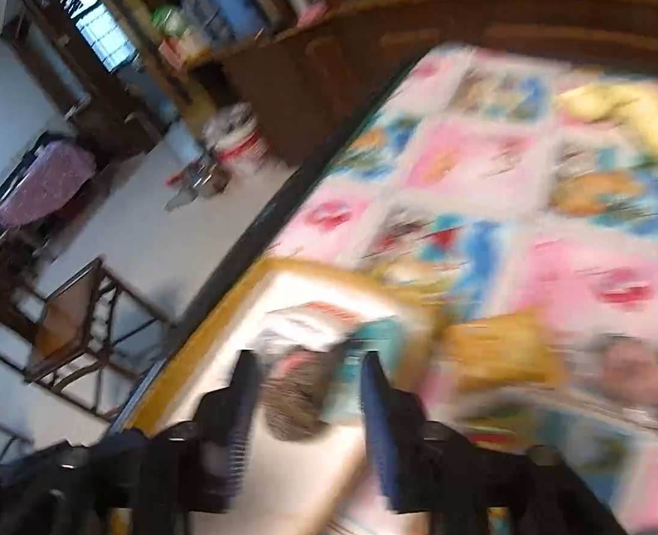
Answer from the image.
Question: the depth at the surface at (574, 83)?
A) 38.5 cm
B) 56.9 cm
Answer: A) 38.5 cm

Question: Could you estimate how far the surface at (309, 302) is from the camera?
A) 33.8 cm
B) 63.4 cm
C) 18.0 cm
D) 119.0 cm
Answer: A) 33.8 cm

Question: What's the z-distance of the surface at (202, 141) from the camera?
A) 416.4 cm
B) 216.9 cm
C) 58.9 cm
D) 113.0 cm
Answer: B) 216.9 cm

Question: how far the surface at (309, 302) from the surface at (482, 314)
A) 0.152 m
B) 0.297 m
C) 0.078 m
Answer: A) 0.152 m

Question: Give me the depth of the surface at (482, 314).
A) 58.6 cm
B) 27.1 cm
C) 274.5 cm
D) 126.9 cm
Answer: B) 27.1 cm

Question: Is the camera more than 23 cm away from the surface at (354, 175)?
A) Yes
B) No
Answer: A) Yes

